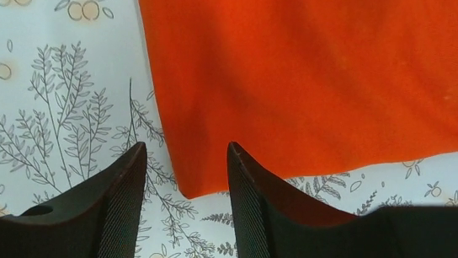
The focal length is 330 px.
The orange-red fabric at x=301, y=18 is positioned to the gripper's right.
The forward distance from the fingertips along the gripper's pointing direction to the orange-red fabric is 55 millimetres.
